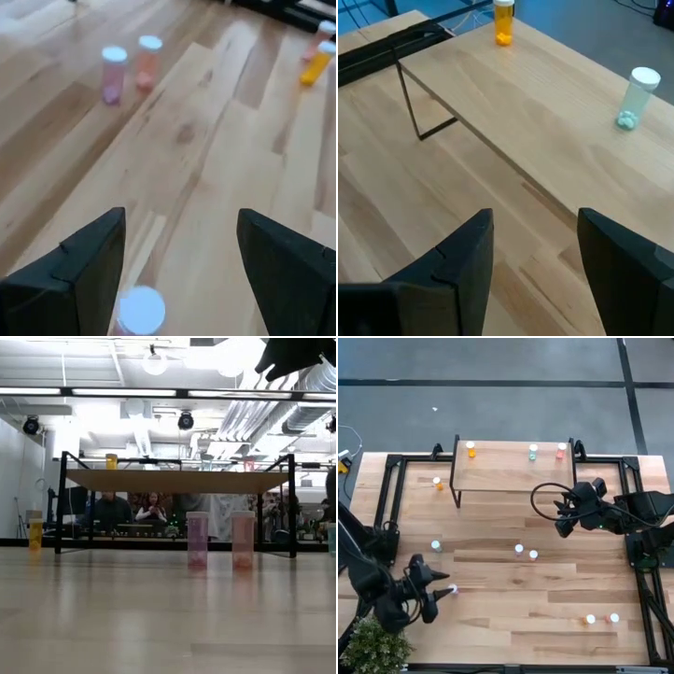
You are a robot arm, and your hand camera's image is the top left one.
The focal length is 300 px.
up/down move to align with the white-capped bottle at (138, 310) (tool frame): Down 7.4 centimeters.
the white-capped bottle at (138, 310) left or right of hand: Left.
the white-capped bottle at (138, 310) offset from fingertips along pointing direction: 3.4 centimeters.
